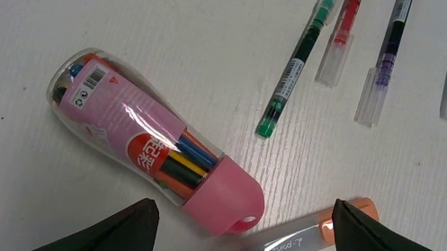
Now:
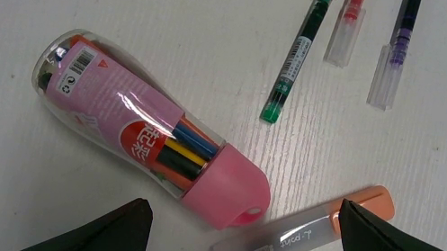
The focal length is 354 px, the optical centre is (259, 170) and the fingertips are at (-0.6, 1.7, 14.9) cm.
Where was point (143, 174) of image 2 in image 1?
[147, 183]
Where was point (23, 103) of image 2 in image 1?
[34, 114]
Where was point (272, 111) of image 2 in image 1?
[266, 126]
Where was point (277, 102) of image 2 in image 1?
[272, 118]
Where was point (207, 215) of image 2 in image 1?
[205, 222]
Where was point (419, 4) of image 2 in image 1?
[402, 32]
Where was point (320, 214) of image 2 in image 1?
[310, 223]
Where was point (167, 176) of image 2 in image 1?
[169, 185]
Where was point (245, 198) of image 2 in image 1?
[241, 206]
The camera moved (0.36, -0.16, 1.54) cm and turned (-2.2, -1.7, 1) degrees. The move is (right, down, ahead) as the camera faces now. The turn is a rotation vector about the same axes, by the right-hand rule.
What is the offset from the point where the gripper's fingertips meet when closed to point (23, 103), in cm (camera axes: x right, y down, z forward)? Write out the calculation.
Same point in image 1: (34, 114)
Lens distortion: small
Corrected for the turn = (34, 114) rotated by (2.2, 1.7, -1) degrees = (46, 105)
Parallax in x = 46 - 23 = 23 px
Pixels from centre = 46 - 259 = -213 px
Depth = (focal length * move right - pixels from centre * move ahead) / parallax = (354 * 0.36 - (-213) * 1.54) / 23 = (127.44 - (-328.02)) / 23 = 455.46 / 23 = 19.8 cm
Right of the camera ~ -13.4 cm
Down from the camera ~ -3.8 cm
Offset = (right, down, depth) - fingertips = (-13.4, -3.8, 19.8) - (-0.6, 1.7, 14.9) = (-12.8, -5.5, 4.9) cm
If I closed now, would that point be between the fingertips? no
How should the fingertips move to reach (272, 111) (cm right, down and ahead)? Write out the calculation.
Same point in image 1: (266, 126)
Lens distortion: small
Corrected for the turn = (266, 126) rotated by (2.2, 1.7, -1) degrees = (276, 112)
Parallax in x = 276 - 272 = 4 px, too small to triangulate
Depth by eye ~ 22.0 cm
Right of the camera = (x - centre x) * depth / focal length = (272 - 259) * 22.0 / 354 = 0.8 cm
Down from the camera = (y - centre y) * depth / focal length = (111 - 170) * 22.0 / 354 = -3.7 cm
Offset = (right, down, depth) - fingertips = (0.8, -3.7, 22.0) - (-0.6, 1.7, 14.9) = (1.4, -5.4, 7.1) cm
If I closed now, would that point be between the fingertips? no
